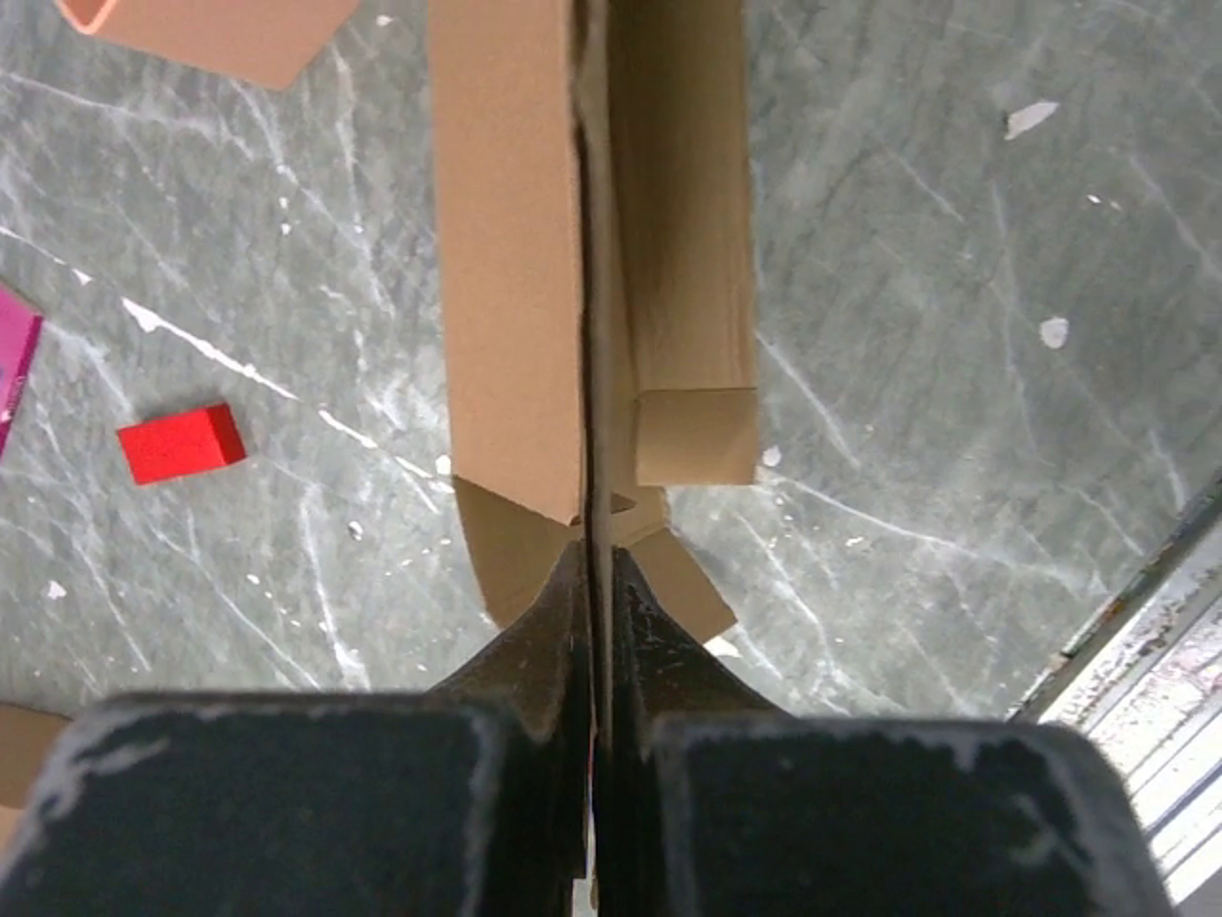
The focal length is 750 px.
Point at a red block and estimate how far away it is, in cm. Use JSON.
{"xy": [197, 440], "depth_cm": 34.5}
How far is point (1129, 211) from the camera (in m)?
0.242
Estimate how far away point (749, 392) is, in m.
0.289
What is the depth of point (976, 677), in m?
0.297
